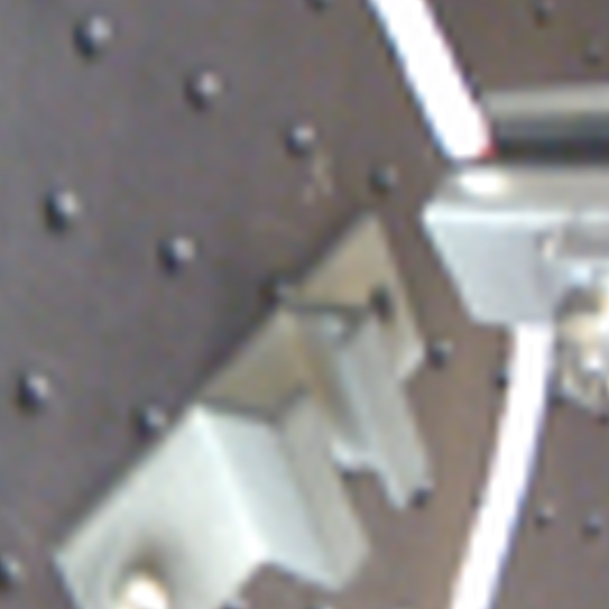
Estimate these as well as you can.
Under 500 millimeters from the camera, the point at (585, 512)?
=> yes
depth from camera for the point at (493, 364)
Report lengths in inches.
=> 10 inches
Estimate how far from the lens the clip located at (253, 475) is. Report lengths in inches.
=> 7 inches
